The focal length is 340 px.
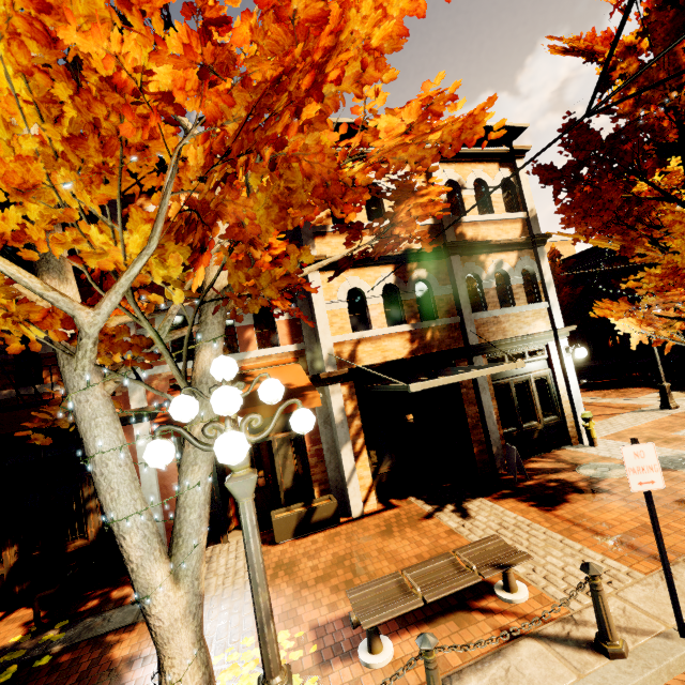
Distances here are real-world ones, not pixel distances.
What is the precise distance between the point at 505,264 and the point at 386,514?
7578 millimetres

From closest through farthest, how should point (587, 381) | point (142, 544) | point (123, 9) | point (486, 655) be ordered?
point (123, 9), point (142, 544), point (486, 655), point (587, 381)

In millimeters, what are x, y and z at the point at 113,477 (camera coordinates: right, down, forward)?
(-2158, 1279, 3234)

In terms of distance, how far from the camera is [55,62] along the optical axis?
230 cm

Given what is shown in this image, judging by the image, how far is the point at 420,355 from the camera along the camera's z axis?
8.84 metres

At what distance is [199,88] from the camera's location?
7.37 ft

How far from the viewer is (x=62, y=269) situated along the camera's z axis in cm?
336

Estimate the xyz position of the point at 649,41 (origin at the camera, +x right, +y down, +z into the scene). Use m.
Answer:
(5.55, -5.46, 6.20)

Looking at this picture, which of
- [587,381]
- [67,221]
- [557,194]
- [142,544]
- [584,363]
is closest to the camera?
[67,221]

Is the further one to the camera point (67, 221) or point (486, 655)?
point (486, 655)

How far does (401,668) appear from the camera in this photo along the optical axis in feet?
10.0

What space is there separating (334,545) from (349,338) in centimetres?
449

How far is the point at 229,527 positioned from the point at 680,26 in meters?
13.6

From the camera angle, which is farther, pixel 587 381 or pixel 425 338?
pixel 587 381

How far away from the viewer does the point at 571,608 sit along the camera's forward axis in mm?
4188

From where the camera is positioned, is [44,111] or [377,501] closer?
[44,111]

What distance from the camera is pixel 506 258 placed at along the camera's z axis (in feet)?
33.1

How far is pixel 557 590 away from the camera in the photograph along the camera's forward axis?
452 centimetres

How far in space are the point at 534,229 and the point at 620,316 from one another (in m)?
4.14

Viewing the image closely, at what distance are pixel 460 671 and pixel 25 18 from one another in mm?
6616

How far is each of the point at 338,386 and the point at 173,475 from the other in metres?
4.17

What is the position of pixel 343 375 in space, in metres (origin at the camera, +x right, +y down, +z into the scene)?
(0.01, 0.80, 8.40)

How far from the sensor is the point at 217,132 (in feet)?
8.29
